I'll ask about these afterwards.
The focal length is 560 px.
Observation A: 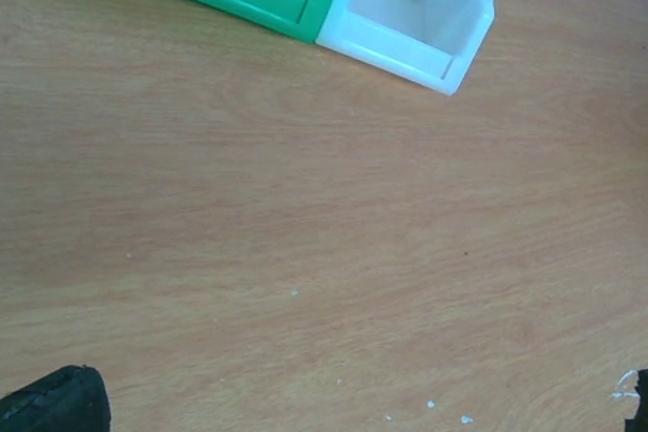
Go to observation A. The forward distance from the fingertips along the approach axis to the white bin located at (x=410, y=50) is 36.5 cm.
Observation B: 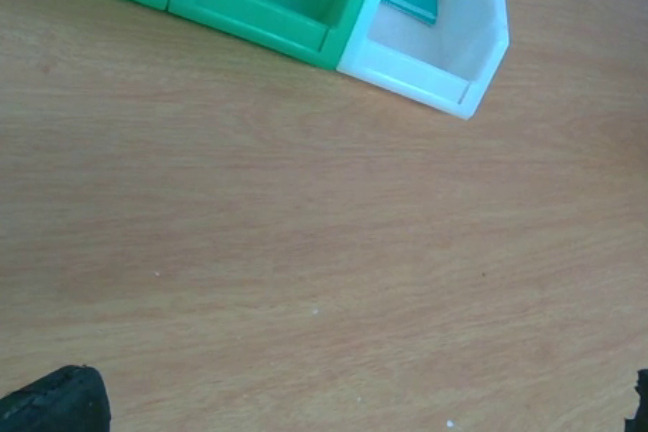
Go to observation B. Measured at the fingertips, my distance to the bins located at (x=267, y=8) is 34.2 cm.
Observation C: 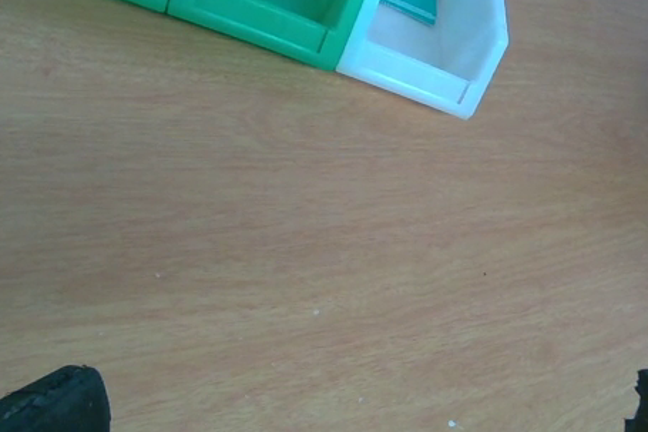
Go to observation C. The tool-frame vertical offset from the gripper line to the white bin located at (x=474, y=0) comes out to 2.0 cm up.
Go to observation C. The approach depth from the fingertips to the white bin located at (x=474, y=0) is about 43.4 cm.
